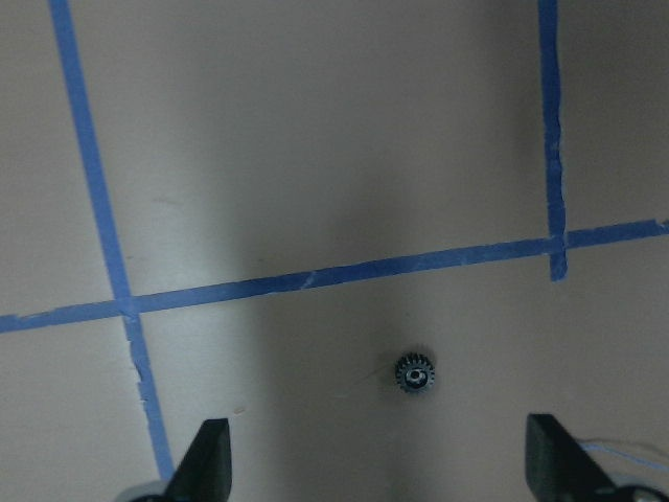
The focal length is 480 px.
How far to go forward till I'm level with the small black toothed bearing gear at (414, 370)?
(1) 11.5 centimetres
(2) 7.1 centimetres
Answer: 1
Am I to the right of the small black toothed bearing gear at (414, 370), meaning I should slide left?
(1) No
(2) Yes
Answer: 1
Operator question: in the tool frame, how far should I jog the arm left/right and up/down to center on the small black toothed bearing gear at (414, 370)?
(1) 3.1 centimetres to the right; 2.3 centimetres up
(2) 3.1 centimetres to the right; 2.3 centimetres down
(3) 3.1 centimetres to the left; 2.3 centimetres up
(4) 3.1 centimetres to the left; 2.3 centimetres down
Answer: 2
